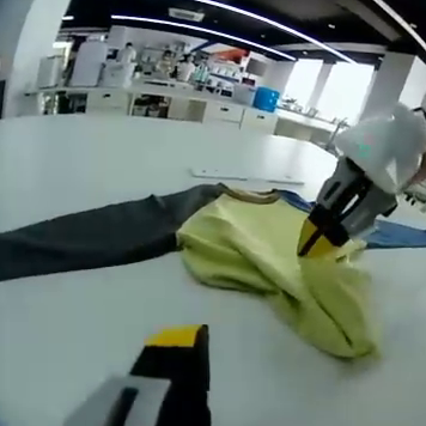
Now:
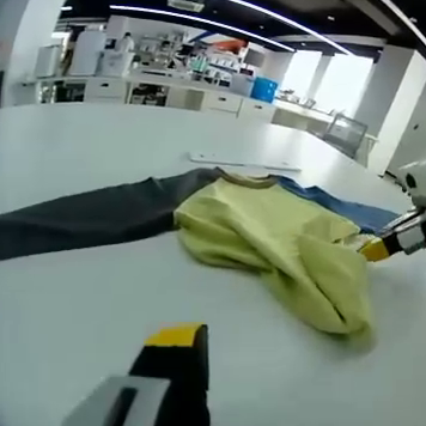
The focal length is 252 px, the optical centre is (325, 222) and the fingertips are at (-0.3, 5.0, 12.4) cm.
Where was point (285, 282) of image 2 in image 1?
[291, 304]
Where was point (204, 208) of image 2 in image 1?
[206, 228]
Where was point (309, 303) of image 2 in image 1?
[314, 325]
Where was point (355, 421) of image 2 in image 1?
out of view
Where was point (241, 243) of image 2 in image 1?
[245, 264]
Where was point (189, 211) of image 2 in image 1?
[192, 230]
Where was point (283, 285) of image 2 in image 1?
[288, 307]
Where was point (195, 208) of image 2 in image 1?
[198, 228]
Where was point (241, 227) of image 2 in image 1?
[244, 248]
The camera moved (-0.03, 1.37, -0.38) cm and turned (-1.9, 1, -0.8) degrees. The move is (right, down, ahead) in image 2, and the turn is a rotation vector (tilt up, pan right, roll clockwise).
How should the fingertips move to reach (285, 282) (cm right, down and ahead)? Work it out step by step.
In image 1: (291, 304)
Lens distortion: too large to triangulate
Depth by eye: about 26.1 cm
Right of the camera: about -4.2 cm
Down from the camera: about 6.4 cm
From the fingertips = (right, down, depth) - fingertips = (-4.2, 6.4, 26.1) - (-0.3, 5.0, 12.4) = (-3.9, 1.4, 13.7) cm
Between the fingers? no
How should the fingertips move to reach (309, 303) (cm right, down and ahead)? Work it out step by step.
In image 1: (314, 325)
Lens distortion: too large to triangulate
Depth by eye: about 24.0 cm
Right of the camera: about -1.6 cm
Down from the camera: about 8.0 cm
From the fingertips = (right, down, depth) - fingertips = (-1.6, 8.0, 24.0) - (-0.3, 5.0, 12.4) = (-1.3, 3.0, 11.6) cm
Between the fingers? no
